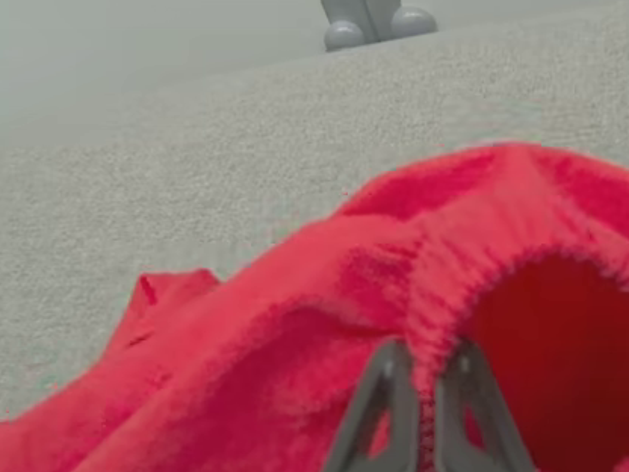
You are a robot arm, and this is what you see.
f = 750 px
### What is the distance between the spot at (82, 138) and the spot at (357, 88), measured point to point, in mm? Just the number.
153

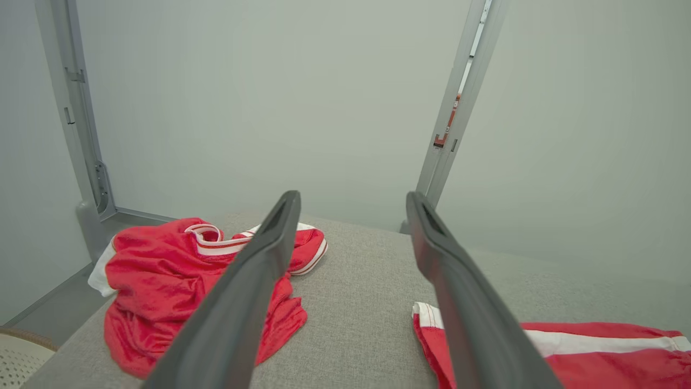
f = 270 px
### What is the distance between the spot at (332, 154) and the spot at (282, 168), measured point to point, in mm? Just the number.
154

